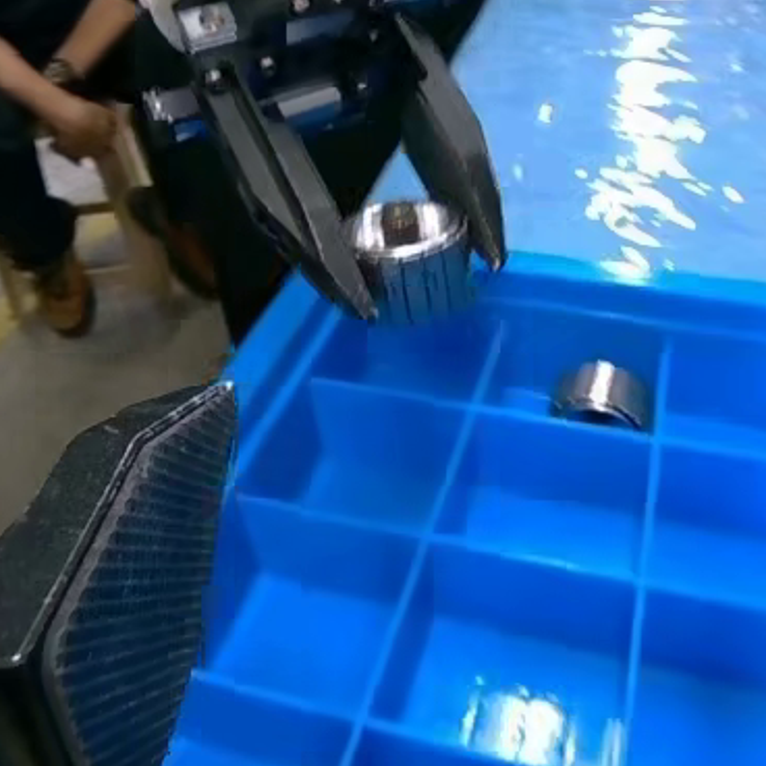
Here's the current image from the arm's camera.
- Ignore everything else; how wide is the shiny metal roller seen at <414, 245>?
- Roughly 0.03 meters.
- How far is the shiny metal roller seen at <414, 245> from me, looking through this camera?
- Roughly 0.20 meters.
